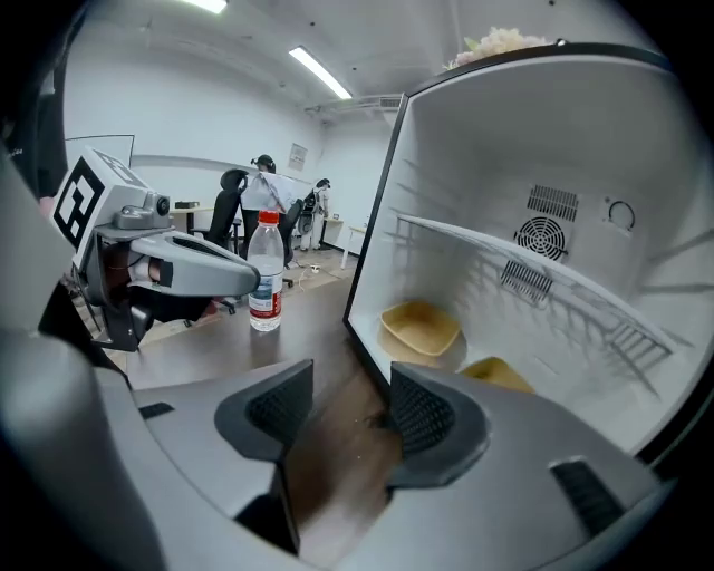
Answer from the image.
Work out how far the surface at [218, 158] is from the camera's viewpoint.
About 1.986 m.
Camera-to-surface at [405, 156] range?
About 0.223 m.
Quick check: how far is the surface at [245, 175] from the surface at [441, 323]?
About 1.453 m.
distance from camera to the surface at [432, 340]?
About 0.309 m.
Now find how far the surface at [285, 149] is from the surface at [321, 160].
About 1.085 m.
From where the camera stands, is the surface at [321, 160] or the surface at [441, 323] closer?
The surface at [441, 323].
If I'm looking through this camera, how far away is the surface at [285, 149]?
About 2.873 m.
